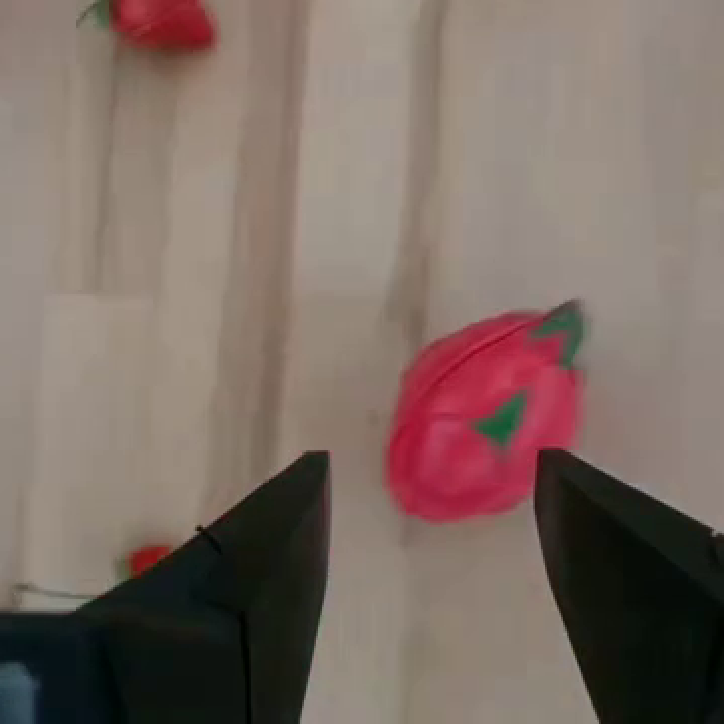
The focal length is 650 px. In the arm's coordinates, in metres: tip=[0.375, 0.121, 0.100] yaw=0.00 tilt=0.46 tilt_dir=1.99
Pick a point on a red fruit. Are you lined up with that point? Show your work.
Red fruit: pixel (489, 405)
Where the gripper would land: (458, 453)
Offset right in the picture ≈ 0.009 m
Offset up in the picture ≈ 0.012 m
Picture right, in the arm's axes = (cos(yaw), sin(yaw)) = (cos(0.00), sin(0.00)) = (1.000, 0.000)
Picture up, in the arm's axes = (-sin(yaw), cos(yaw)) = (0.000, 1.000)
Move = offset right × picture right + offset up × picture up = 0.009 × (1.000, 0.000) + 0.012 × (0.000, 1.000) = (0.009, 0.012) m
Goal = tip + move = (0.375, 0.121) + (0.009, 0.012) = (0.384, 0.133) m
Length of the move = √(0.009² + 0.012²) = 0.015 m
Lined up (within 0.02 m)? 0.015 < 0.02, so yes
